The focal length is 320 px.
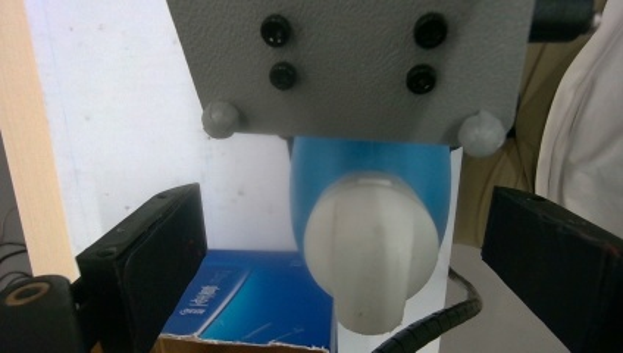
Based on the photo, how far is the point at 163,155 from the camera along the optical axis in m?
0.390

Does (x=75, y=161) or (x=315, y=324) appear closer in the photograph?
(x=315, y=324)

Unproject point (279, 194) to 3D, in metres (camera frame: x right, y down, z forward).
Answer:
(-0.039, 0.022, 0.387)

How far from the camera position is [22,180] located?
1.383ft

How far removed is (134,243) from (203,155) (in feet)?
1.100

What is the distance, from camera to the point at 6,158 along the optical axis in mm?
416

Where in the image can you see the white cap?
[371,255]

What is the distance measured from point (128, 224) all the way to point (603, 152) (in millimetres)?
459

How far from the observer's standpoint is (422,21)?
63mm

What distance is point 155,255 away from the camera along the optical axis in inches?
2.83

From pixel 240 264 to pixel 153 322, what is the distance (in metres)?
0.313

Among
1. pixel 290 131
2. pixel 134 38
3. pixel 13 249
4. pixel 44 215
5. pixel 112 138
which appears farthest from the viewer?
pixel 13 249

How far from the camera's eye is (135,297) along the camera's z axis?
0.065 metres

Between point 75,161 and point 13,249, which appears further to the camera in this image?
point 13,249

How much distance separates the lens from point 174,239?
3.16 inches

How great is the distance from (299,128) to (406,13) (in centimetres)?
3.4

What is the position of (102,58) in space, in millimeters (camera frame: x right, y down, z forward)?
(-245, -139, 370)

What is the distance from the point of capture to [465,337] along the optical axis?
1.153m
